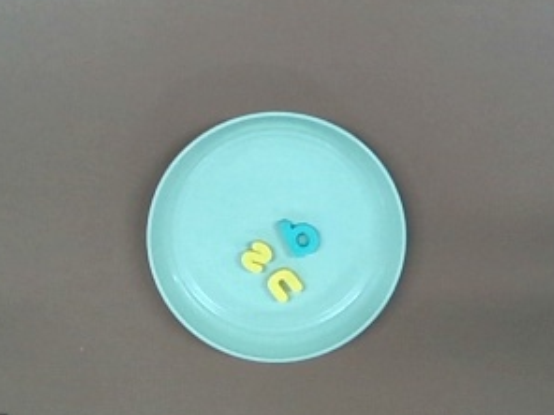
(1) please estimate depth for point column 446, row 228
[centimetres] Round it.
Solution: 58 centimeters.
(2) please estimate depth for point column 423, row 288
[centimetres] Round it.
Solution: 59 centimeters.
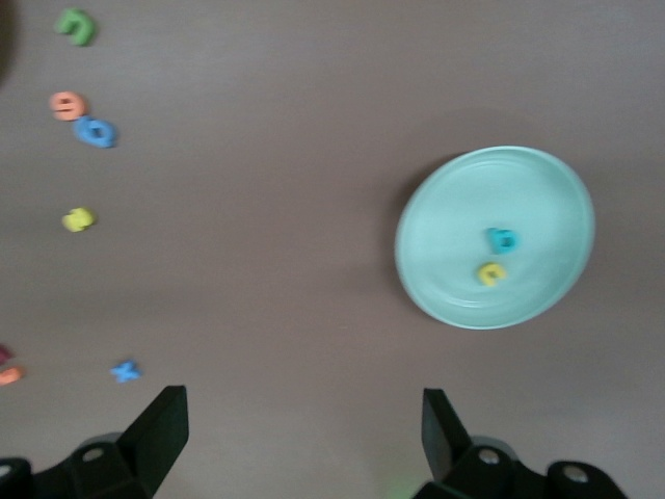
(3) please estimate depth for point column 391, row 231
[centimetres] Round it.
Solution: 43 centimeters.
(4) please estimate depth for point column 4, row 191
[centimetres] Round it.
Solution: 42 centimeters.
